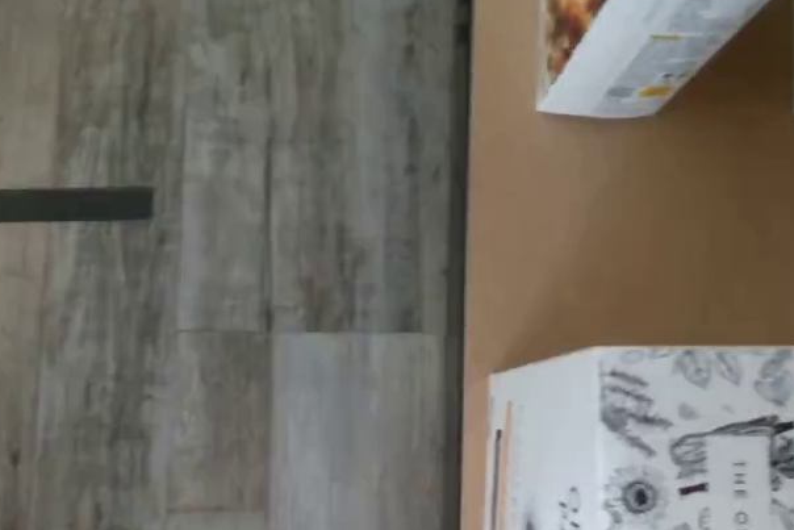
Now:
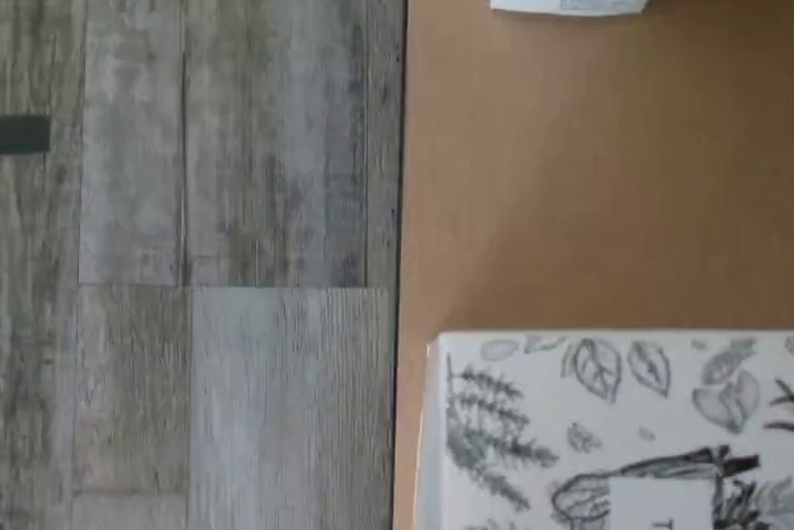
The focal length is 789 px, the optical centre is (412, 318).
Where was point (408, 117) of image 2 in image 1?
[471, 195]
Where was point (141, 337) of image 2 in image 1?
[229, 375]
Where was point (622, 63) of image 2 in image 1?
[640, 156]
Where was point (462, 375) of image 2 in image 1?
[609, 373]
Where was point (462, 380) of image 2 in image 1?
[609, 376]
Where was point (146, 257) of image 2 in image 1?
[234, 307]
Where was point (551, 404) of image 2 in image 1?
[667, 390]
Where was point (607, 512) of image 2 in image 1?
[705, 457]
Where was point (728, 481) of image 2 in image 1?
[778, 437]
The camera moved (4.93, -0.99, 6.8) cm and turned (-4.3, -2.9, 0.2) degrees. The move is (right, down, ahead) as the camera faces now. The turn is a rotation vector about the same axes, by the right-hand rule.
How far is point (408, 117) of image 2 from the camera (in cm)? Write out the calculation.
Match in image 1: (471, 195)
Lens distortion: small
With the camera's turn undone = (471, 195) rotated by (4.3, 2.9, -0.2) degrees = (512, 132)
Shift in x = 512 - 408 = 104 px
Pixels from centre = 512 - 412 = 100 px
Depth = (focal length · move right - pixels from centre · move ahead) / shift = (789 · 4.93 - 100 · 6.8) / 104 = (3889.77 - 680) / 104 = 3209.77 / 104 = 30.9 cm
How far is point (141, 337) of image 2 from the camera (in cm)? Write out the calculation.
Match in image 1: (229, 375)
Lens distortion: small
With the camera's turn undone = (229, 375) rotated by (4.3, 2.9, -0.2) degrees = (271, 316)
Shift in x = 271 - 141 = 130 px
Pixels from centre = 271 - 412 = -141 px
Depth = (focal length · move right - pixels from centre · move ahead) / shift = (789 · 4.93 - (-141) · 6.8) / 130 = (3889.77 - (-958.8)) / 130 = 4848.57 / 130 = 37.3 cm
